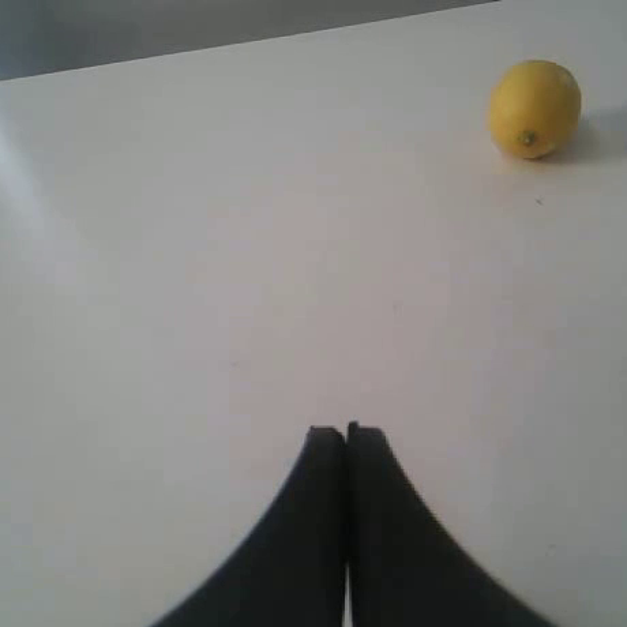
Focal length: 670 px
Guess how far the lemon near x=536, y=98 is from the lens. Use cm. Approximately 40.1 centimeters
Which horizontal and vertical shift centers the end effector on the lemon near x=536, y=98? Use cm. 11.7 centimeters to the right; 4.1 centimeters up
